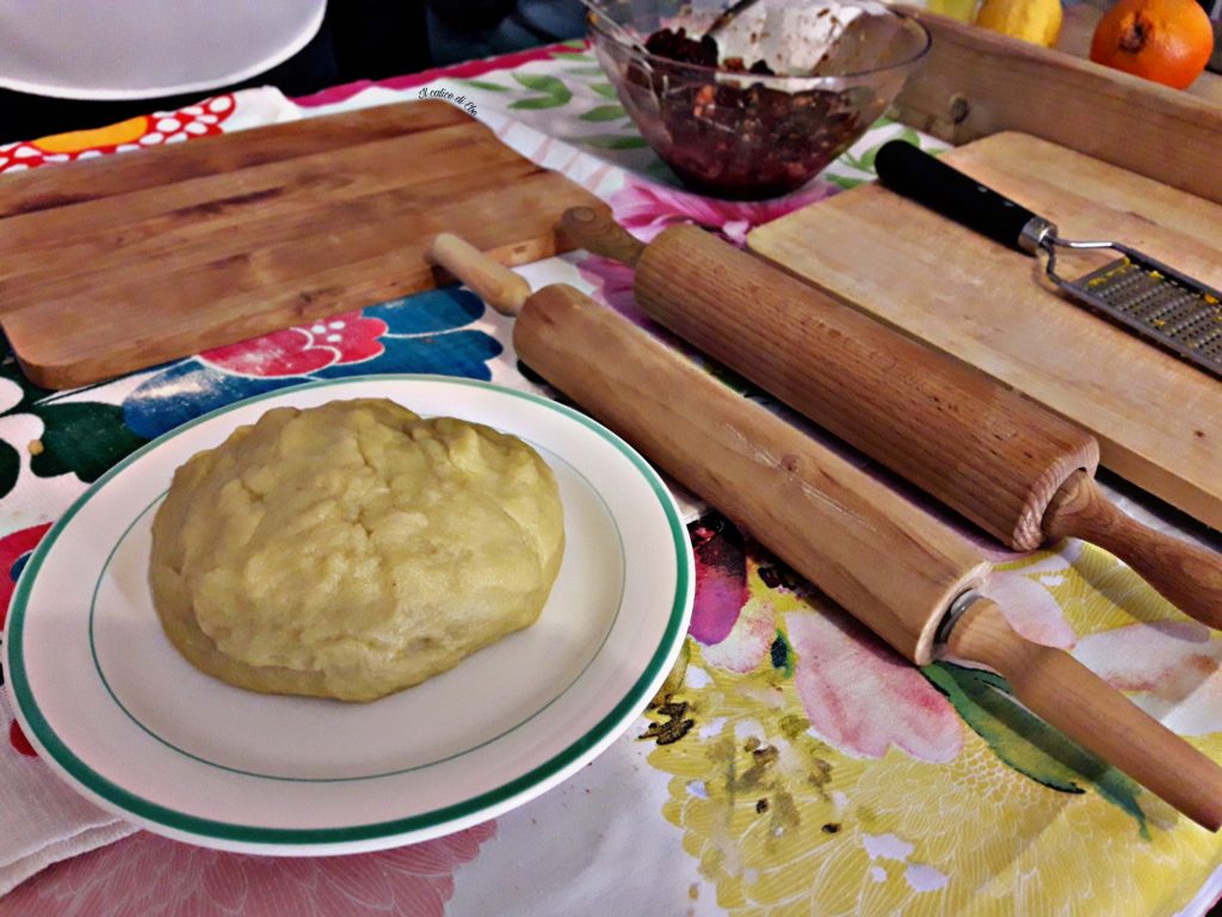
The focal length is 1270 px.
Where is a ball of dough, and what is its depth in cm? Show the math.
Position in the image: (351, 549)
Opposite edges: (149, 578), (560, 519)
Apparent size = sqrt((560 - 149)^2 + (578 - 519)^2) = 415 px
Actual size: about 14.9 cm
Distance from the camera = focal length * actual size / apparent size = 1270 * 14.9 / 415 = 45.6 cm
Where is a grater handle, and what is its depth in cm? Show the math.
Position in the image: (958, 196)
Opposite edges: (877, 154), (1041, 238)
Apparent size = sqrt((1041 - 877)^2 + (238 - 154)^2) = 184 px
Actual size: about 10.1 cm
Distance from the camera = focal length * actual size / apparent size = 1270 * 10.1 / 184 = 69.7 cm
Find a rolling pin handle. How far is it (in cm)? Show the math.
Position in the image: (480, 272)
Opposite edges: (433, 240), (523, 305)
Apparent size = sqrt((523 - 433)^2 + (305 - 240)^2) = 111 px
Actual size: about 5.7 cm
Distance from the camera = focal length * actual size / apparent size = 1270 * 5.7 / 111 = 65.2 cm
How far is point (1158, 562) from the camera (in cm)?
49.1
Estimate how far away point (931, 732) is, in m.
0.466
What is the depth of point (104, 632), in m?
0.453
